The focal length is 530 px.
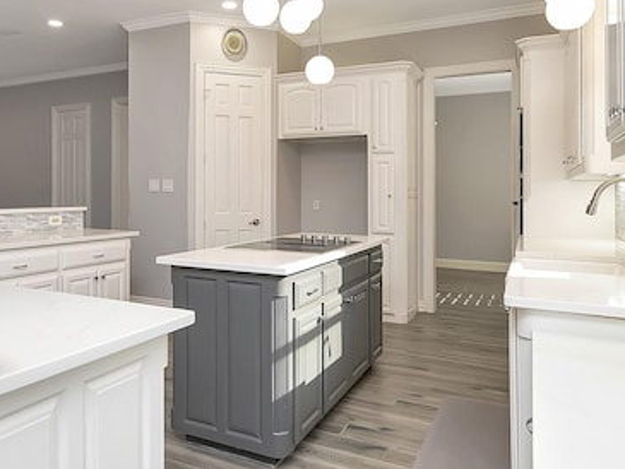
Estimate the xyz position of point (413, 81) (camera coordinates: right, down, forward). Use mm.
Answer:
(964, -1501, 5226)

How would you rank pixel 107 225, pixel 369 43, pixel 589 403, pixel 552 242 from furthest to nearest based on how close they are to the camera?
1. pixel 107 225
2. pixel 369 43
3. pixel 552 242
4. pixel 589 403

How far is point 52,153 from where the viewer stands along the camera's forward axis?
6.93 m

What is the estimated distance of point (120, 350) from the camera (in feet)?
3.26

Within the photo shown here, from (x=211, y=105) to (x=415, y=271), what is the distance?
2577 mm

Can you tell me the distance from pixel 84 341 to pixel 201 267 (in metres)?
1.47

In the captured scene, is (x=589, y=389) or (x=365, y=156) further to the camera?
(x=365, y=156)

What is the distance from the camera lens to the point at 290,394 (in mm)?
2370

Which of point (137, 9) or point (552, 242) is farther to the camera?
point (137, 9)

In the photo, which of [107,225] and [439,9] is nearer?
[439,9]

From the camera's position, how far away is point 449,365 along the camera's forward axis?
385 centimetres

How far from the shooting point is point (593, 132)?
8.49ft

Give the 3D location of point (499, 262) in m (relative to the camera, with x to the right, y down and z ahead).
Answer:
(2.83, 0.42, 8.47)

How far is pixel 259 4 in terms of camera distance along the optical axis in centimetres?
246

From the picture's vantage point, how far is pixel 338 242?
3.27 metres

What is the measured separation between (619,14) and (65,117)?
685 centimetres

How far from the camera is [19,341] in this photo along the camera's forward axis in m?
0.95

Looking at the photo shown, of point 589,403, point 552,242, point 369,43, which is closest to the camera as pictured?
point 589,403

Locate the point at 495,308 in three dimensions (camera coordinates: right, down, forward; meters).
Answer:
(1.88, 0.77, 5.74)

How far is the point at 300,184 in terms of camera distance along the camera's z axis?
6.01m

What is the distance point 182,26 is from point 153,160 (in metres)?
1.30

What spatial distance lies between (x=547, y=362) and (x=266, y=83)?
4.51 m

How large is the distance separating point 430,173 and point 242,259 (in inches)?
136
